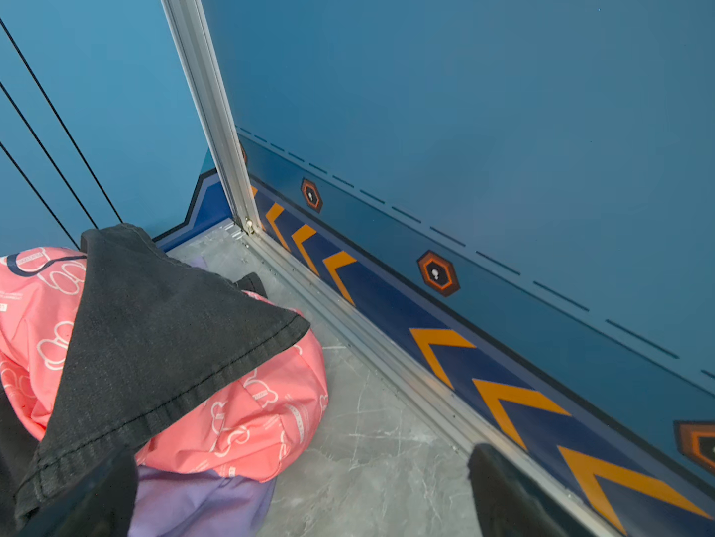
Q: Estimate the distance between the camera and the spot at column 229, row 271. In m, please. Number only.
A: 0.497
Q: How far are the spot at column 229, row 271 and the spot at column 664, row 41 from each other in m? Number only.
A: 0.477
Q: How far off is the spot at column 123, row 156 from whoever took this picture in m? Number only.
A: 0.452
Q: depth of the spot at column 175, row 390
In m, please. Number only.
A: 0.210
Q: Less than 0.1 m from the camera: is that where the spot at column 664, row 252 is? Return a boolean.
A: False
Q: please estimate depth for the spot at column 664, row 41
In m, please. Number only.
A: 0.164
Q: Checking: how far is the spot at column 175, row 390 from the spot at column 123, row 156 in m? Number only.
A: 0.406
